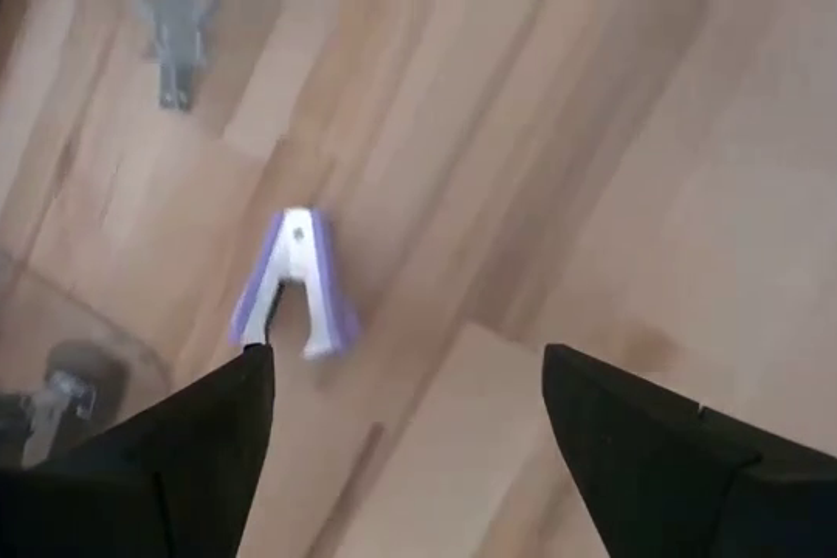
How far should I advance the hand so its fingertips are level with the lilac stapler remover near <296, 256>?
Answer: 8.0 cm forward.
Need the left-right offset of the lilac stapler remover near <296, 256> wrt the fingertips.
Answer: Something like 3.7 cm left.
